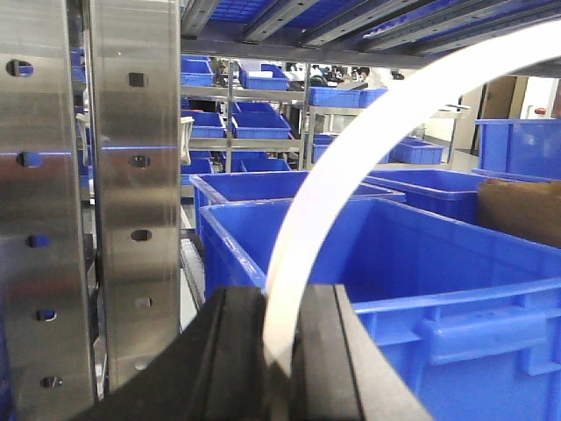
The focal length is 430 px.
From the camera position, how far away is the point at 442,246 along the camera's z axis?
1.932ft

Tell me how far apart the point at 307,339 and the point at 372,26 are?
0.930 metres

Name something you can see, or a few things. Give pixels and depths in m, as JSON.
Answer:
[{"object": "thin white curved strap", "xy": [351, 157], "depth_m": 0.092}]

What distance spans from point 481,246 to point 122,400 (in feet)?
1.756

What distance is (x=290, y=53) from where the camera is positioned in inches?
41.80

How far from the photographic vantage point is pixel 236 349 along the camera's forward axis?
8.8 centimetres

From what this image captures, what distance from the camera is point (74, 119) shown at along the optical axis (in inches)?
9.33

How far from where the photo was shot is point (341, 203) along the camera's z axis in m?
0.092

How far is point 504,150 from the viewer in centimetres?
130.8

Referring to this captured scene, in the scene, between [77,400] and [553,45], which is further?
[77,400]

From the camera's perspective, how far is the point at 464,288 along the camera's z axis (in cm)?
55.0

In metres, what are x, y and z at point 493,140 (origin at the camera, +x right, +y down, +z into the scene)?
(0.685, -0.151, 1.346)

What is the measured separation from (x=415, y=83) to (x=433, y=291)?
1.885ft

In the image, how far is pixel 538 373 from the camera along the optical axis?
1.185 ft

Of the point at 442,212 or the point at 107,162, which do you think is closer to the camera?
the point at 107,162

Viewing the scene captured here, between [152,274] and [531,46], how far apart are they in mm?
249

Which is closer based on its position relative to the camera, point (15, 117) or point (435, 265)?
point (15, 117)

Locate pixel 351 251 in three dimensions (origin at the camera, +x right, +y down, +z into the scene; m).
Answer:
(0.141, 0.108, 0.760)
